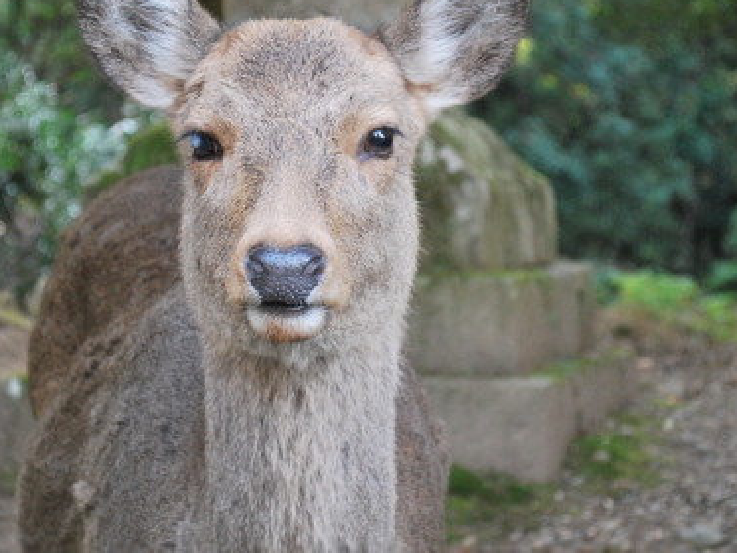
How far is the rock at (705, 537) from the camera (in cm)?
537.5
